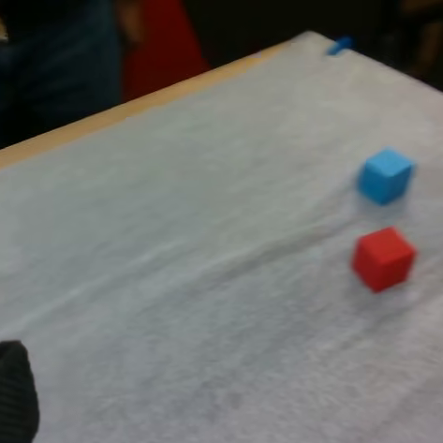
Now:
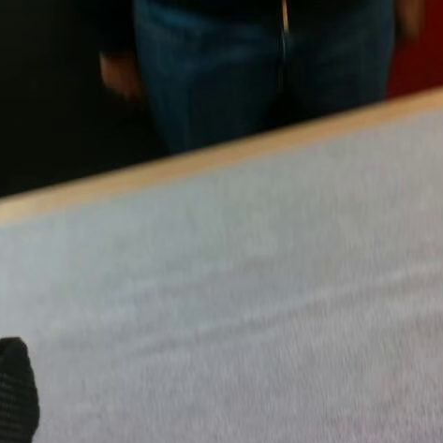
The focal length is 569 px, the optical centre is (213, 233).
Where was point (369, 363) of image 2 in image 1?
[128, 347]
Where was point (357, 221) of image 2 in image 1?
[103, 216]
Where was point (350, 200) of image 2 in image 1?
[95, 198]
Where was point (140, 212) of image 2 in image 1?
out of view
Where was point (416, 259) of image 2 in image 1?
[161, 241]
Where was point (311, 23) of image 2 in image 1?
[26, 32]
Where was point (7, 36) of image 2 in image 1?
out of view
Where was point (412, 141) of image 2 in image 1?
[146, 136]
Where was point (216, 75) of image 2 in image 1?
out of view
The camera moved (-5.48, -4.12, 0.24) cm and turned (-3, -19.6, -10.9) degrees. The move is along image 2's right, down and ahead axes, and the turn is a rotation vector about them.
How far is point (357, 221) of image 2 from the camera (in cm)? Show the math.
In image 1: (103, 216)
Lens distortion: small
Corrected for the turn = (103, 216) rotated by (3, 19.6, 10.9) degrees = (307, 184)
Disparity in x = 307 − 357 = -50 px
Pixels from centre = 307 − 213 = 94 px
Depth = (focal length × move right − pixels from centre × move ahead) / disparity = (569 × (-5.48) − 94 × 0.24) / (-50) = (-3118.12 − 22.56) / (-50) = -3140.68 / (-50) = 62.8 cm
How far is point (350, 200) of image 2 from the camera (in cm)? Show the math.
In image 1: (95, 198)
Lens distortion: small
Corrected for the turn = (95, 198) rotated by (3, 19.6, 10.9) degrees = (302, 165)
Disparity in x = 302 − 350 = -48 px
Pixels from centre = 302 − 213 = 89 px
Depth = (focal length × move right − pixels from centre × move ahead) / disparity = (569 × (-5.48) − 89 × 0.24) / (-48) = (-3118.12 − 21.36) / (-48) = -3139.48 / (-48) = 65.4 cm
